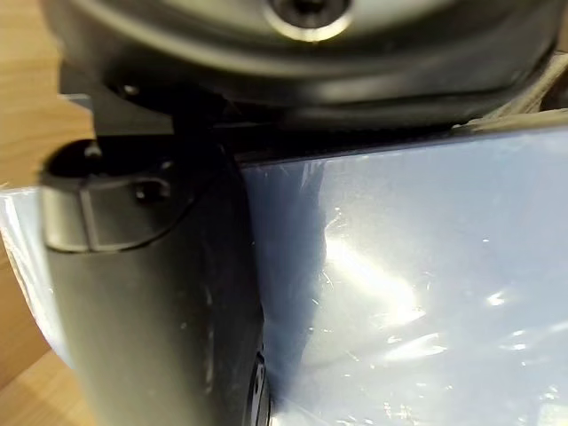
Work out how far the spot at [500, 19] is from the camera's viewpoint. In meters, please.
about 0.046 meters
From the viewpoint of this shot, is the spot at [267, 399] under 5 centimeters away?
no
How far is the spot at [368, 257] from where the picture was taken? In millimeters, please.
about 81 millimeters
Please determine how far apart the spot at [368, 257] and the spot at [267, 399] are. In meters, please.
about 0.071 meters
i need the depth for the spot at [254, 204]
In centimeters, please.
about 7.7 centimeters
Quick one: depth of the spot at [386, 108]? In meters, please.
about 0.064 meters
